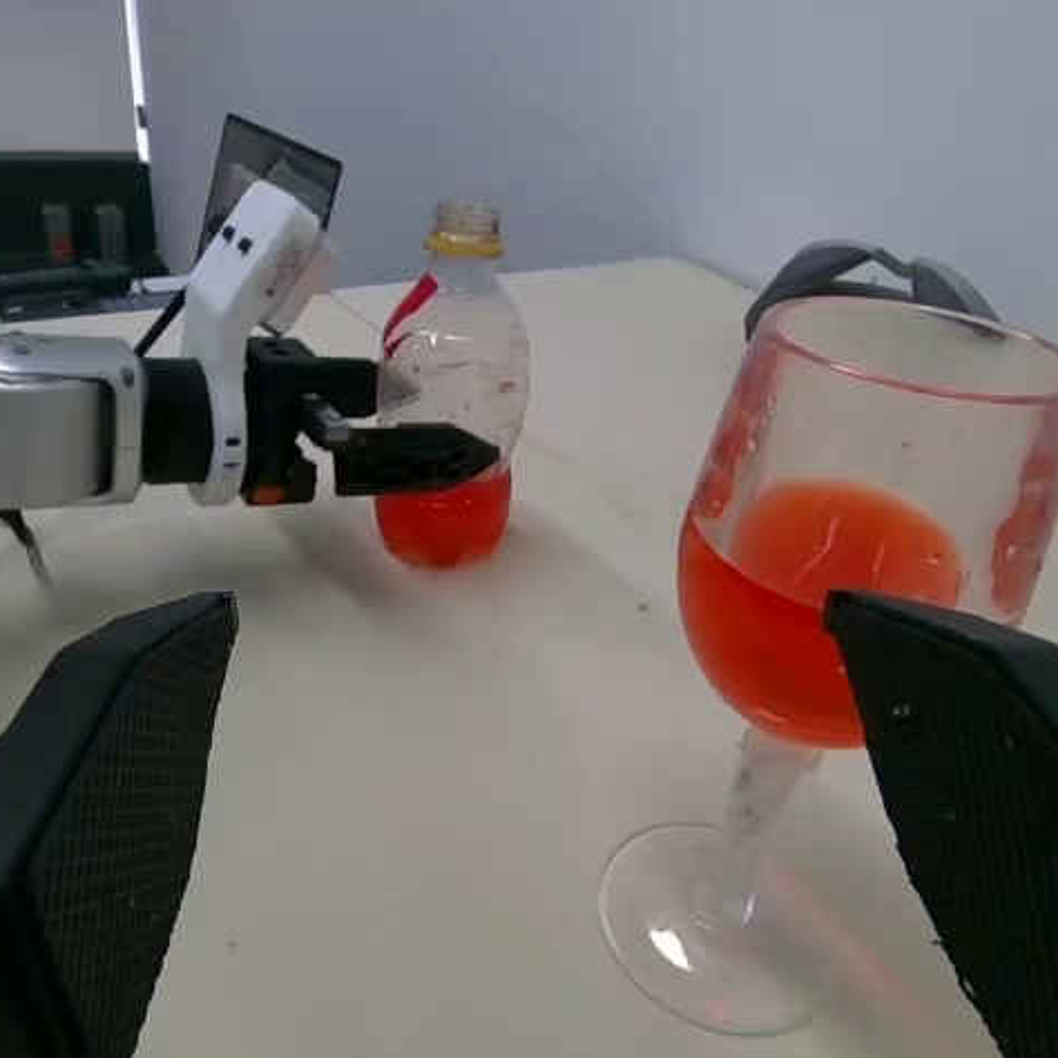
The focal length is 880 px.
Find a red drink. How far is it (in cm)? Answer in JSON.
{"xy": [438, 530], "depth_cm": 39.7}
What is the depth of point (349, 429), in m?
0.342
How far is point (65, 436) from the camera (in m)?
0.314
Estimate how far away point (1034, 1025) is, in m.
0.069
